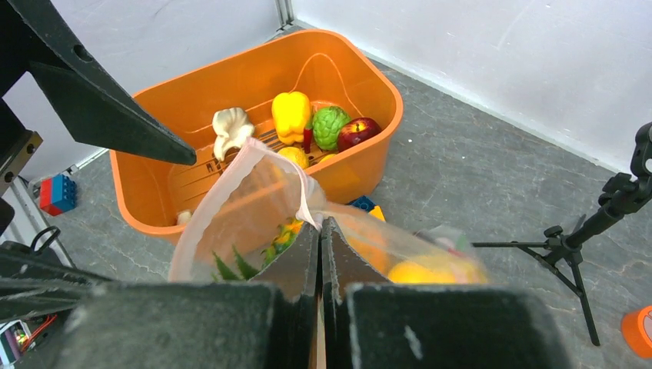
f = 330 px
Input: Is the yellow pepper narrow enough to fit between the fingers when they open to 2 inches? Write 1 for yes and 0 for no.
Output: 0
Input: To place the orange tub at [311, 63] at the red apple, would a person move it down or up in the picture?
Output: down
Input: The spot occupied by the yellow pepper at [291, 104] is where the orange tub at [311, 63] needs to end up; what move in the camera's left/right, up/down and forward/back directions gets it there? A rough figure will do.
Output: 1 inch to the left / 3 inches down / 1 inch back
